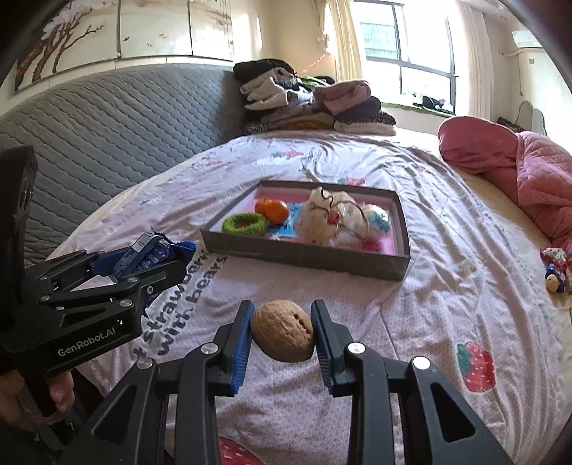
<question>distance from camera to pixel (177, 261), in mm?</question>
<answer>146</answer>
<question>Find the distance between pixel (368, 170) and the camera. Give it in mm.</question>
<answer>568</answer>
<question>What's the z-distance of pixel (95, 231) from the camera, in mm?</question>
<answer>400</answer>
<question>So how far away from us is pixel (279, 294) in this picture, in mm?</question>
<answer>248</answer>
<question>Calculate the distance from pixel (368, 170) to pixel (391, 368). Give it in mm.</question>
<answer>605</answer>
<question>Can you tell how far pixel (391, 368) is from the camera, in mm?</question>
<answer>68</answer>
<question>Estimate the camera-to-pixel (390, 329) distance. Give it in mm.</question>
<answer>194</answer>
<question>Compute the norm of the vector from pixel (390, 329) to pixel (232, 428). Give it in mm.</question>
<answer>175</answer>
